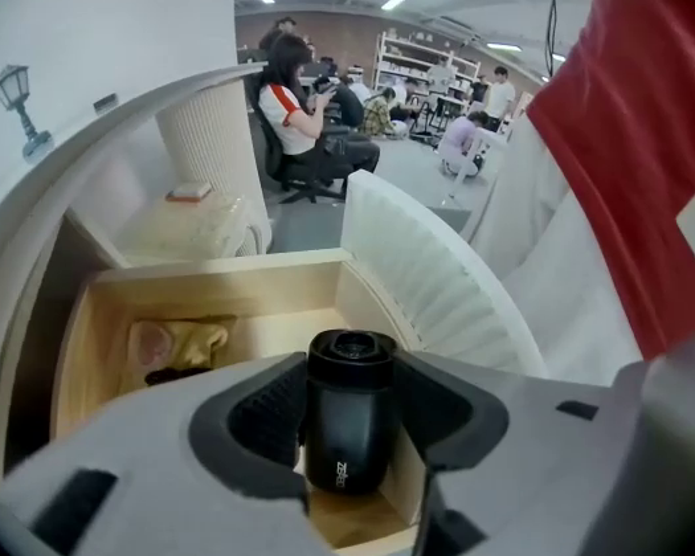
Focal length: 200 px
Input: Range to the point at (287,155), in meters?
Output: Depth: 1.103 m.
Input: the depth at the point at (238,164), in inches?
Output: Its depth is about 22.5 in.
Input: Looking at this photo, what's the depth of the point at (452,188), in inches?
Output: It's 72.8 in away.
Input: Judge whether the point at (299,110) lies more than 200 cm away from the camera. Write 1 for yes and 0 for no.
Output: 0
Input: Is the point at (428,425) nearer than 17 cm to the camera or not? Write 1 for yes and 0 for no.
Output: 1
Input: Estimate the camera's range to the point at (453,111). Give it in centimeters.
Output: About 272.5 cm.
